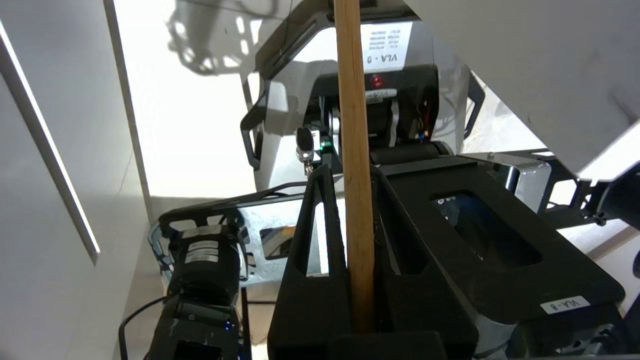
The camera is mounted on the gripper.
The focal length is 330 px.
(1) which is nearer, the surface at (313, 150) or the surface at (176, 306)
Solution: The surface at (176, 306).
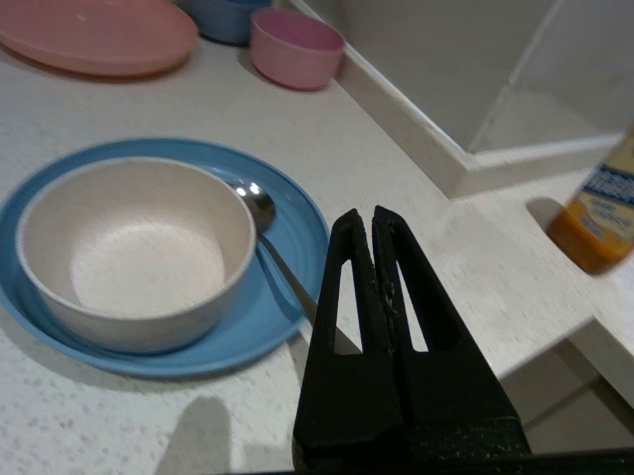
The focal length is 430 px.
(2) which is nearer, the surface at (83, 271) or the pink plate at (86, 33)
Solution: The surface at (83, 271).
